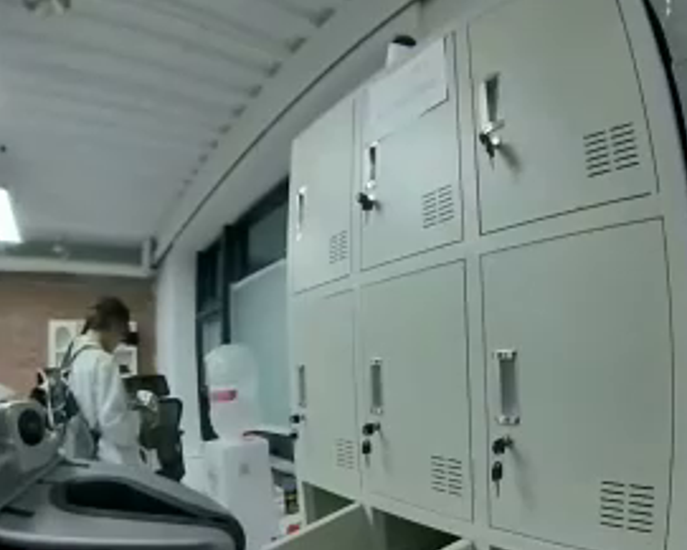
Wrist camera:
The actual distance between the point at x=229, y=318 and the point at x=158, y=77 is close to two hundred twelve centimetres.
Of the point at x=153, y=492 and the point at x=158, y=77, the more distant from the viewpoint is the point at x=158, y=77.
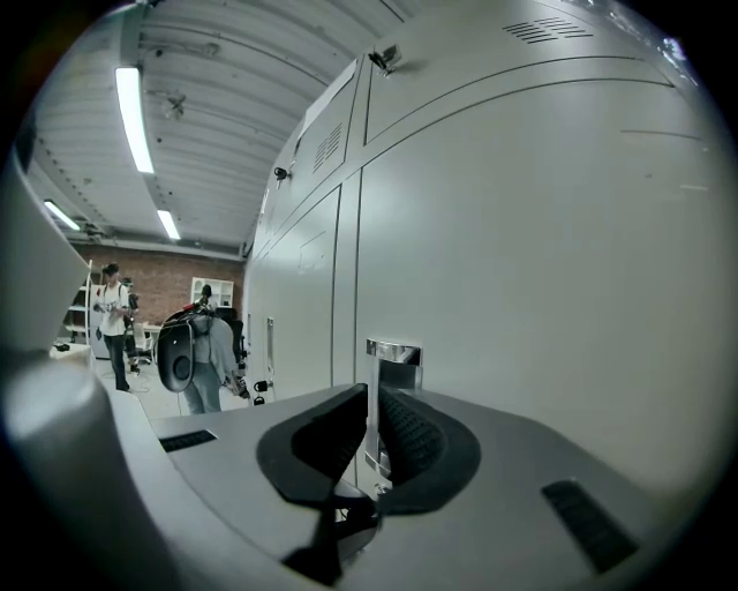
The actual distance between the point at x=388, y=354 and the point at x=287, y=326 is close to nineteen centimetres.
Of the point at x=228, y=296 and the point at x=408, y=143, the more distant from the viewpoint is the point at x=228, y=296.
